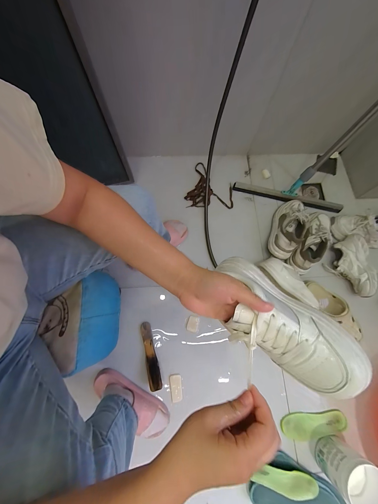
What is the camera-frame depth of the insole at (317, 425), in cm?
65.2
